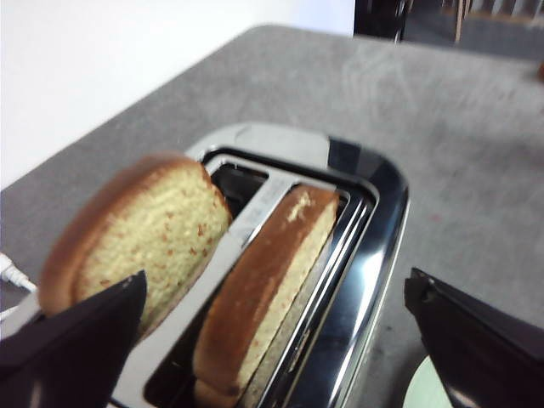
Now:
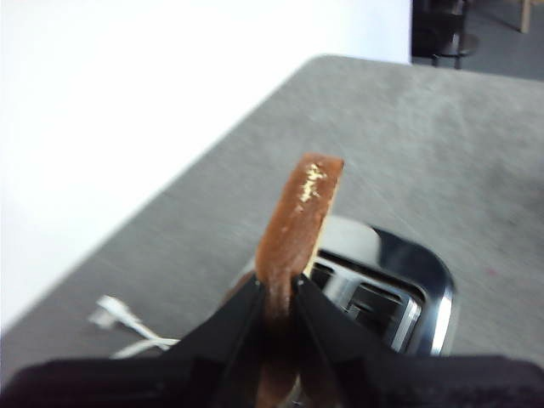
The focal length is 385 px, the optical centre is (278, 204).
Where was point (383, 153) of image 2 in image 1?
[327, 112]
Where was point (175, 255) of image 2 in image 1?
hidden
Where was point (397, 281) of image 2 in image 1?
[343, 182]
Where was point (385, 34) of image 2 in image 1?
[329, 18]
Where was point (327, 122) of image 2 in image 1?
[269, 83]
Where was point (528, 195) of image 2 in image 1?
[470, 150]
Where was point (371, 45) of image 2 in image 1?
[316, 26]
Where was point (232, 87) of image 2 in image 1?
[165, 38]
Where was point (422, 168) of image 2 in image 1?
[366, 126]
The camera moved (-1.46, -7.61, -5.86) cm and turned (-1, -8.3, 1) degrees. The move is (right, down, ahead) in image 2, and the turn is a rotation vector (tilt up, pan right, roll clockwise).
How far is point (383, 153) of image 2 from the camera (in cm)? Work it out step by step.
Match in image 1: (327, 112)
Lens distortion: small
Without the rotation = (327, 112) rotated by (1, 8.3, -1) degrees = (384, 101)
Disparity in y = 101 − 153 = -52 px
Pixels from centre = 101 − 204 = -103 px
Depth = (focal length × move down − pixels from centre × move ahead) / disparity = (385 × (-7.61) − (-103) × (-5.86)) / (-52) = (-2929.85 − 603.58) / (-52) = -3533.43 / (-52) = 68.0 cm
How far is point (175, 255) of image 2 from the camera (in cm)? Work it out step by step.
Match in image 1: hidden, so can't triangulate
Depth ≈ 59.5 cm
